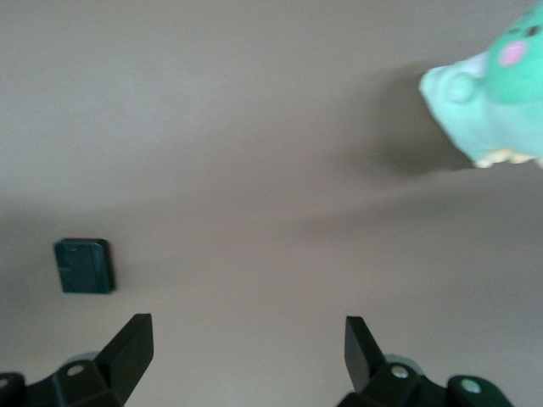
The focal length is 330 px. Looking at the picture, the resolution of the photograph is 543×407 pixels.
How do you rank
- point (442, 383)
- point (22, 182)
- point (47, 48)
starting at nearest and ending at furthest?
point (47, 48) < point (22, 182) < point (442, 383)

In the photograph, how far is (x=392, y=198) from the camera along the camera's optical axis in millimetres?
429

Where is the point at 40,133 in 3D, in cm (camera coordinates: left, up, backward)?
(30.9, 9.5, -43.1)

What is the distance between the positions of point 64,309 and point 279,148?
0.413m

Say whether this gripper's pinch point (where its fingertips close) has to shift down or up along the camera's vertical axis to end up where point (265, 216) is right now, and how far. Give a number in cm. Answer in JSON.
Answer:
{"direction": "up", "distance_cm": 4.4}

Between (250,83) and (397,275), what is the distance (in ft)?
1.061

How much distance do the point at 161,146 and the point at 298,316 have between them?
308 mm

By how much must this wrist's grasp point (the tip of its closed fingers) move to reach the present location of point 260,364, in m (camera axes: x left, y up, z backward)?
(0.010, -0.189, -0.345)

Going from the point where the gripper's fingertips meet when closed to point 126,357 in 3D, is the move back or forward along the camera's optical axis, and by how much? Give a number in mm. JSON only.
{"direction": "back", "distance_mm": 41}

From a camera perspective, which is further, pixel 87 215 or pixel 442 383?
pixel 442 383

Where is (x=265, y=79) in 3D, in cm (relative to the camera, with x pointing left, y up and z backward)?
(0.9, 15.3, -39.9)

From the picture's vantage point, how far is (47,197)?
45.5cm

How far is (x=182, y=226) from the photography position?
45.6 cm

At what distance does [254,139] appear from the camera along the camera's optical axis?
41.8 cm

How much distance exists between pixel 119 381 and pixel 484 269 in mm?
479

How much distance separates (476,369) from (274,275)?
340mm

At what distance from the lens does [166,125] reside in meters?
0.420

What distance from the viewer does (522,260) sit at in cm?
44.2

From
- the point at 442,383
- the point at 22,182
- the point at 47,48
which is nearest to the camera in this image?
the point at 47,48

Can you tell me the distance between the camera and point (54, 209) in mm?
459

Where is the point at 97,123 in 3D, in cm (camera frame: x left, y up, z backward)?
(22.9, 10.6, -42.4)

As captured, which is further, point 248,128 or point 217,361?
point 217,361

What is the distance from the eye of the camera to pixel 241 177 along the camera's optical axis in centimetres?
43.3

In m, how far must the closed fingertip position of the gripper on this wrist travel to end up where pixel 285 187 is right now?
0.283

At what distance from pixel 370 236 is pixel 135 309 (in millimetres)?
363

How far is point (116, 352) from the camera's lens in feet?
0.384

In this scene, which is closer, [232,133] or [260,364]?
[232,133]
